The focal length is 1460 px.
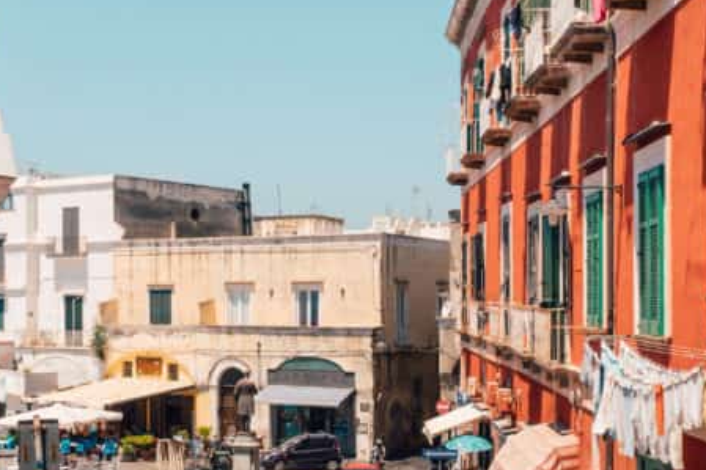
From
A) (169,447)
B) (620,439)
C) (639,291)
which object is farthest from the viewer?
(169,447)

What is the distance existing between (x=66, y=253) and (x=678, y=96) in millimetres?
45720

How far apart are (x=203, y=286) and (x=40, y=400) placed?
10.1 metres

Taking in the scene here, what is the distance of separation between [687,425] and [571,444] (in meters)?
8.68

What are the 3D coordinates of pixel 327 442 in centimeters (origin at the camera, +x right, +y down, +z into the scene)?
(-86, 711, 4964)

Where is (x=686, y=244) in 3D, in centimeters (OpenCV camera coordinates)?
(327, 10, 1451)

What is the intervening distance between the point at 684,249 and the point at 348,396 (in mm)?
36805

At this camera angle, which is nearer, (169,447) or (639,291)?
(639,291)

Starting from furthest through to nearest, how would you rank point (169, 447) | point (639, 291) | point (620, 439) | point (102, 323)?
point (102, 323) > point (169, 447) > point (639, 291) > point (620, 439)

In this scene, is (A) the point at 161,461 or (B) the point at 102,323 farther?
(B) the point at 102,323

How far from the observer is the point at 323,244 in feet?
172

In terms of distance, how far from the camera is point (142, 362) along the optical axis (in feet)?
178

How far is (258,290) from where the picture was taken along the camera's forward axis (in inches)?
2108

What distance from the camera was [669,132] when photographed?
601 inches

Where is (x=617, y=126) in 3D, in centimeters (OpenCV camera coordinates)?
(322, -132, 1807)

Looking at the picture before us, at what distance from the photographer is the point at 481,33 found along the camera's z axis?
33572 mm

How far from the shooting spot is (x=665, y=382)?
41.8 ft

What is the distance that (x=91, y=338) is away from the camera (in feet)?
184

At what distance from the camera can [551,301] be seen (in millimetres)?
23086

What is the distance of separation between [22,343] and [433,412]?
16801 mm

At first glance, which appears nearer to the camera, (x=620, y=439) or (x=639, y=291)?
(x=620, y=439)

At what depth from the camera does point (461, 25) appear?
123 ft

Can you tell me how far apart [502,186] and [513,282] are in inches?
111
